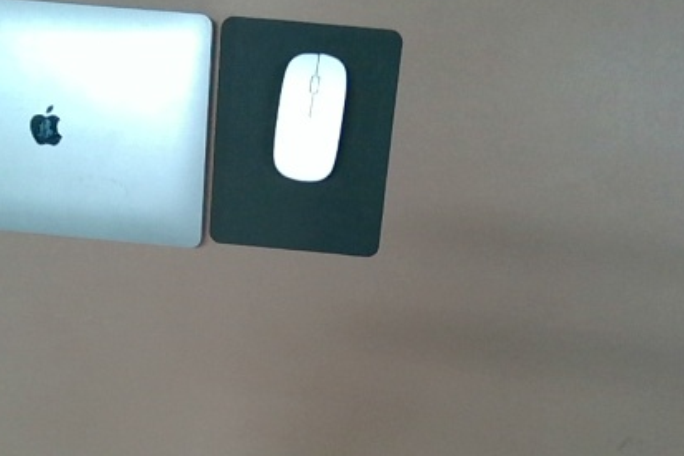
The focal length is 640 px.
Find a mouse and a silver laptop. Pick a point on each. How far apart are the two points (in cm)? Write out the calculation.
Mouse: pixel (315, 78), depth: about 57.7 cm
Silver laptop: pixel (42, 116), depth: about 59.8 cm
Difference in the image plane: about 25.7 cm
Depth difference = 59.8 - 57.7 = 2.1 cm
Straight-line distance = sqrt(difference in the image plane^2 + depth difference^2) = sqrt(25.7^2 + 2.1^2) = 25.8 cm
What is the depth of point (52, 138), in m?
0.602
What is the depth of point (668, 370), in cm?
64.4
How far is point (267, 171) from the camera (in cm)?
60.8
